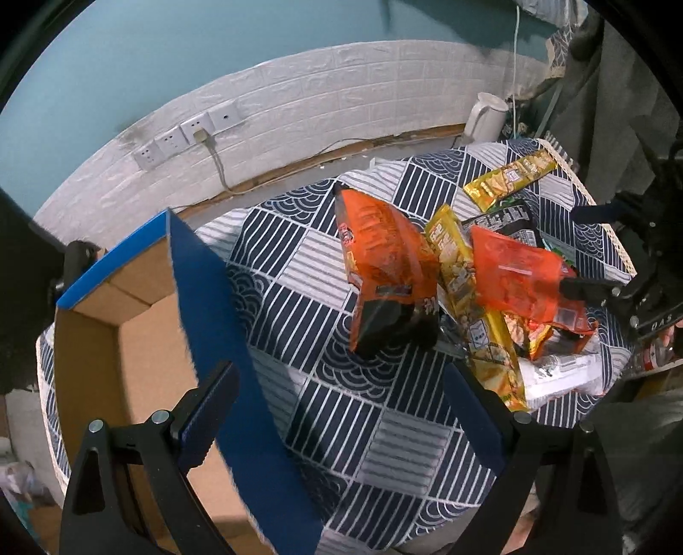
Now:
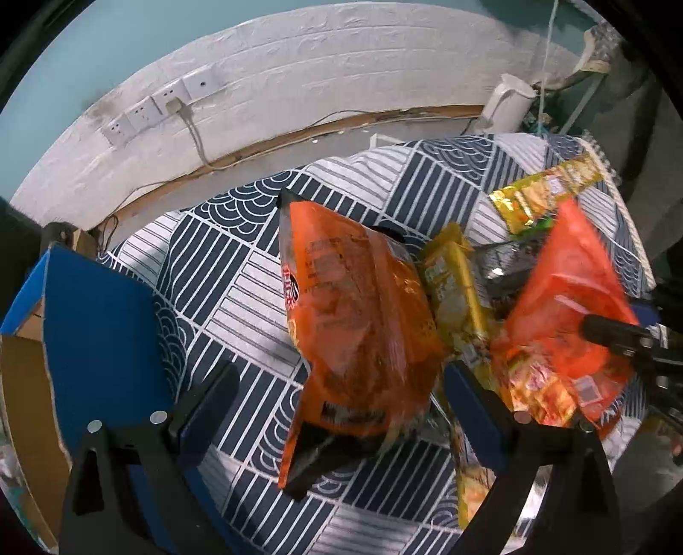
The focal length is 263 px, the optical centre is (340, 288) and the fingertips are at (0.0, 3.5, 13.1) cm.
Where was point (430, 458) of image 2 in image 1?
[447, 366]
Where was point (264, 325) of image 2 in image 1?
[321, 276]
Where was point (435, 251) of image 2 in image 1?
[433, 222]
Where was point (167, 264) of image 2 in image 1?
[240, 242]
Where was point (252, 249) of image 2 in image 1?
[308, 228]
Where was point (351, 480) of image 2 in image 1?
[391, 386]
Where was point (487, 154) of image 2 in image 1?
[459, 160]
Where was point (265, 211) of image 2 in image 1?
[315, 204]
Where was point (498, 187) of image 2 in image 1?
[469, 182]
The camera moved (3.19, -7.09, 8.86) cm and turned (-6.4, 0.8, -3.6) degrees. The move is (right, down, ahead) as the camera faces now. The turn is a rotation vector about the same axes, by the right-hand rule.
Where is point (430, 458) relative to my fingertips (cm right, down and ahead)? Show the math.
In image 1: (447, 366)
Lens distortion: too large to triangulate
Estimated depth ≈ 16.0 cm
Right of the camera ≈ 6.8 cm
Down from the camera ≈ 13.0 cm
Offset = (right, down, depth) − fingertips = (6.8, 13.0, 16.0) − (0.0, 3.5, 13.1) = (6.8, 9.5, 2.9) cm
Would the fingertips close on that exact spot? no
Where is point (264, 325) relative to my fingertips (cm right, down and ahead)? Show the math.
In image 1: (321, 276)
Lens distortion: small
Corrected for the turn = (321, 276) rotated by (6.4, -0.8, 3.6) degrees = (319, 245)
Disparity in y = 245 − 325 = -80 px
Pixels from centre = 245 − 288 = -43 px
Depth = (focal length × move down − pixels from centre × move ahead) / disparity = (263 × (-7.09) − (-43) × 8.86) / (-80) = (-1864.67 − (-380.98)) / (-80) = -1483.69 / (-80) = 18.5 cm
Right of the camera ≈ -5.5 cm
Down from the camera ≈ 2.8 cm
Offset = (right, down, depth) − fingertips = (-5.5, 2.8, 18.5) − (0.0, 3.5, 13.1) = (-5.5, -0.7, 5.4) cm
Would the fingertips close on that exact spot? no
